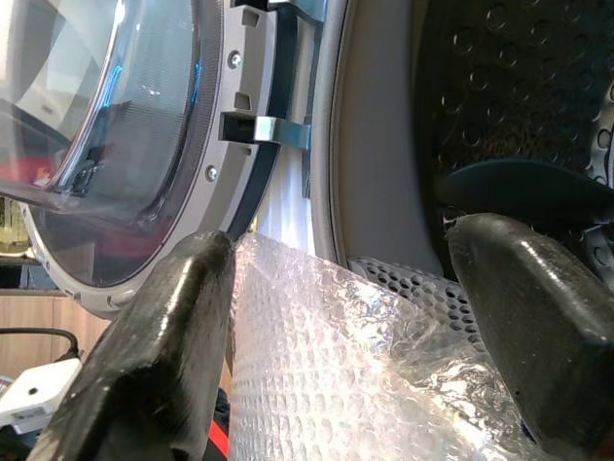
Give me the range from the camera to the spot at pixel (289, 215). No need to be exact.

27 centimetres or so.

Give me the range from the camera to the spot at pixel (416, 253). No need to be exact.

25 centimetres or so.

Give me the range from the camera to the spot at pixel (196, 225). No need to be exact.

27 centimetres or so.

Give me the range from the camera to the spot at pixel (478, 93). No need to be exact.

43 centimetres or so.

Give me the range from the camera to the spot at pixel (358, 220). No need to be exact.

23 centimetres or so.

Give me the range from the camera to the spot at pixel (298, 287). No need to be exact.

21 centimetres or so.

